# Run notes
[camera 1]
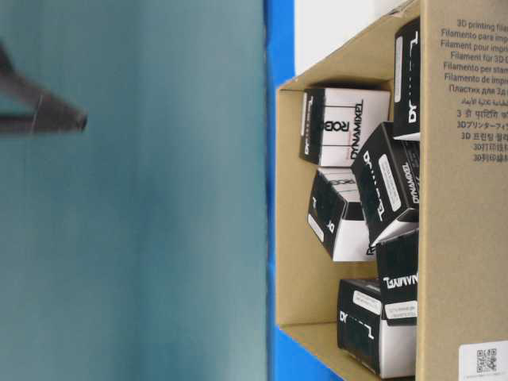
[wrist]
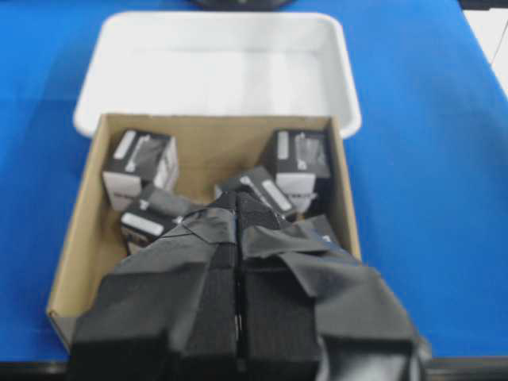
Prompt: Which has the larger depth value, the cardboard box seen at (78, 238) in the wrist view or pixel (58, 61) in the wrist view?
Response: pixel (58, 61) in the wrist view

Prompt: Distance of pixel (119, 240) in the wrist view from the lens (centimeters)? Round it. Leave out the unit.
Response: 47

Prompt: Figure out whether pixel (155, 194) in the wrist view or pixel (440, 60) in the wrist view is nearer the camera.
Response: pixel (155, 194) in the wrist view

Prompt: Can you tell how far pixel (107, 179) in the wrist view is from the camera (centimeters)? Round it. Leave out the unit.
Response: 45

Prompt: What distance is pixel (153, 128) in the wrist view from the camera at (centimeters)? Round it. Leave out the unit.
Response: 49

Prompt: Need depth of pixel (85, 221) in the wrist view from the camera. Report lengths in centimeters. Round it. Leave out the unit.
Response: 42

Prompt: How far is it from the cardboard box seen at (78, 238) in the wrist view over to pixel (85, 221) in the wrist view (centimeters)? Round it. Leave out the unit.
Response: 2

